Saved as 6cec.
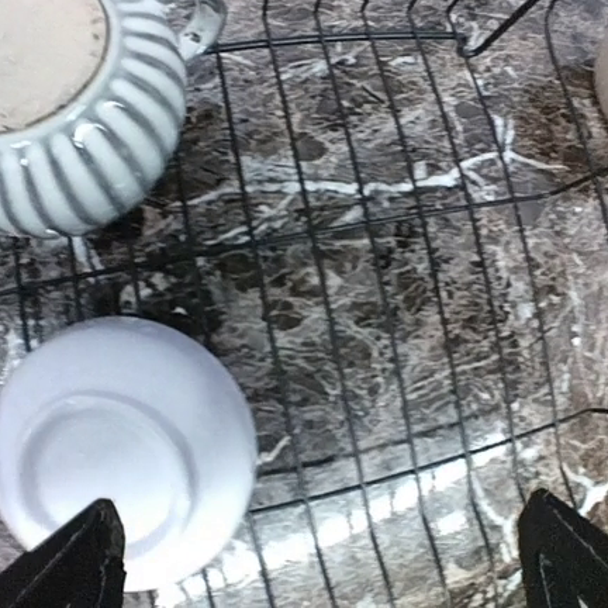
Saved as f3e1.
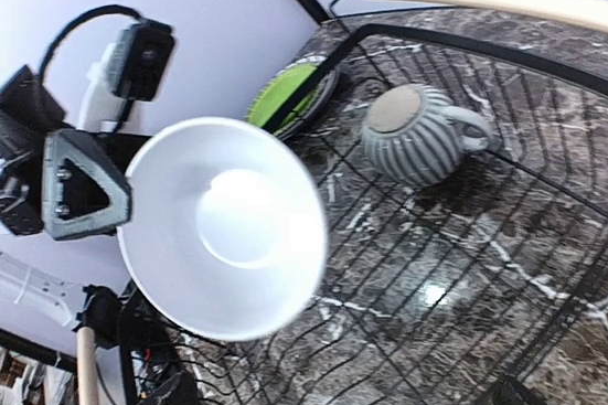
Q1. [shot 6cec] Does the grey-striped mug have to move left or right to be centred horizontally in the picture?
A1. right

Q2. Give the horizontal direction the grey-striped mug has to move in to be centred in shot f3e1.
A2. left

